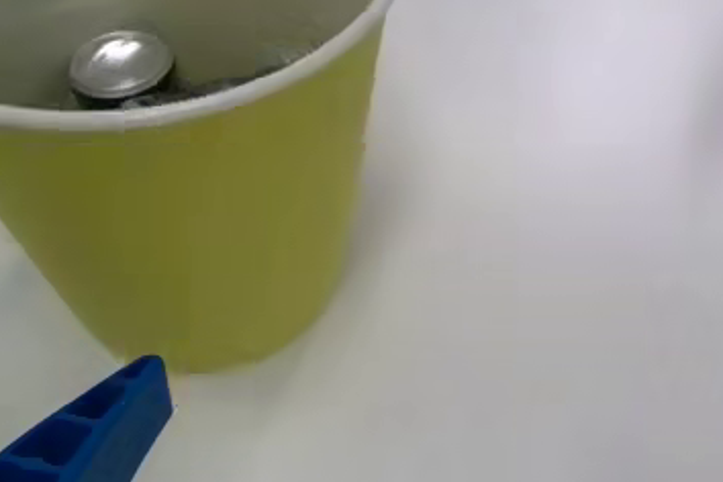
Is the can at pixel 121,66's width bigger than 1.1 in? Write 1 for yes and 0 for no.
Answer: 1
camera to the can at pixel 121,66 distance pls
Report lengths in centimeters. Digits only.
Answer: 40.9
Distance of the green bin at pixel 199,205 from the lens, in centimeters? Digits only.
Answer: 28.9
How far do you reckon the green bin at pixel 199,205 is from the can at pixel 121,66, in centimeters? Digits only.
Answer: 15.8
